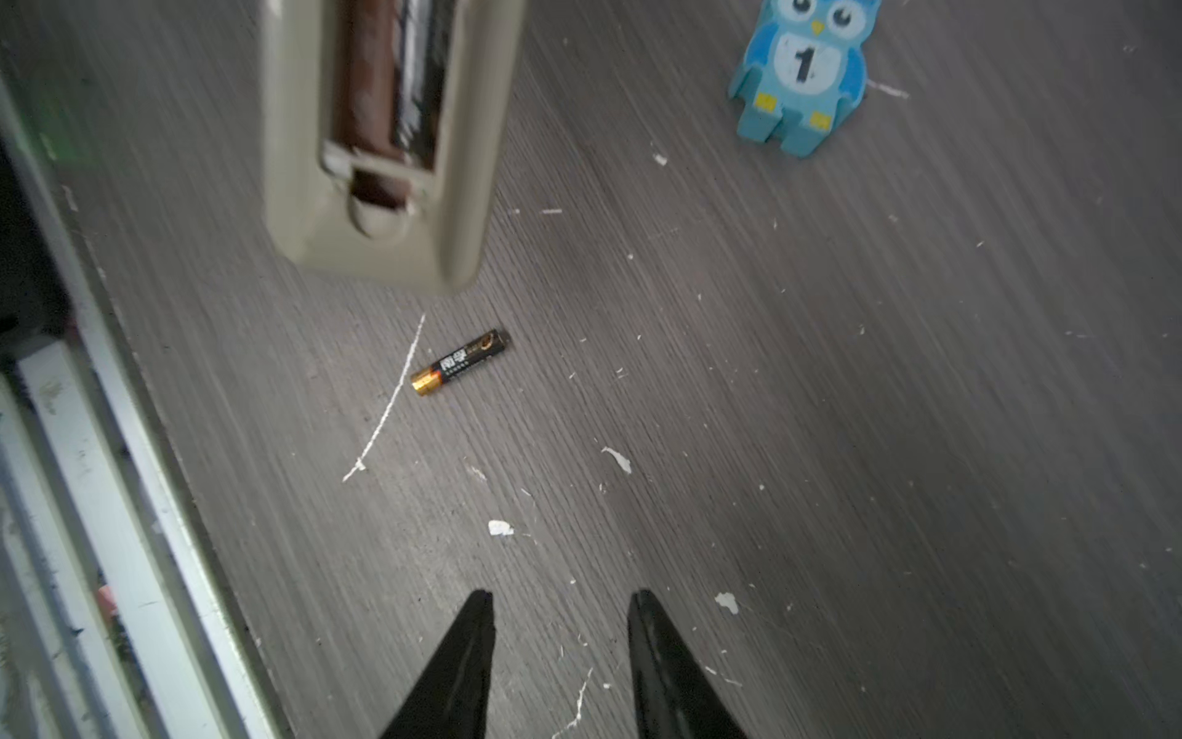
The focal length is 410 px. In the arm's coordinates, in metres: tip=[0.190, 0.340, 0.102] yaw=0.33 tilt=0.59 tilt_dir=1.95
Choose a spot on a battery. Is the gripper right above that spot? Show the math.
Battery: pixel (490, 345)
Where the gripper would land: (566, 520)
Error right in the picture ≈ -0.034 m
Error up in the picture ≈ 0.074 m
Picture right, in the arm's axes = (cos(yaw), sin(yaw)) = (cos(0.33), sin(0.33)) = (0.946, 0.324)
Picture up, in the arm's axes = (-sin(yaw), cos(yaw)) = (-0.324, 0.946)
Move = error right · picture right + error up · picture up = -0.034 · (0.946, 0.324) + 0.074 · (-0.324, 0.946) = (-0.056, 0.059) m
Target = tip + move = (0.190, 0.340) + (-0.056, 0.059) = (0.134, 0.399) m
Distance to move = √((-0.056)² + 0.059²) = 0.081 m
Lined up (within 0.02 m)? 0.081 ≥ 0.02, so no
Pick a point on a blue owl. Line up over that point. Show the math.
Blue owl: pixel (798, 83)
Where the gripper would land: (566, 520)
Error right in the picture ≈ 0.103 m
Error up in the picture ≈ 0.180 m
Picture right, in the arm's axes = (cos(yaw), sin(yaw)) = (cos(0.33), sin(0.33)) = (0.946, 0.324)
Picture up, in the arm's axes = (-sin(yaw), cos(yaw)) = (-0.324, 0.946)
Move = error right · picture right + error up · picture up = 0.103 · (0.946, 0.324) + 0.180 · (-0.324, 0.946) = (0.039, 0.204) m
Target = tip + move = (0.190, 0.340) + (0.039, 0.204) = (0.229, 0.544) m
Distance to move = √(0.039² + 0.204²) = 0.208 m
Lined up before the move (within 0.02 m)? 0.208 ≥ 0.02, so no
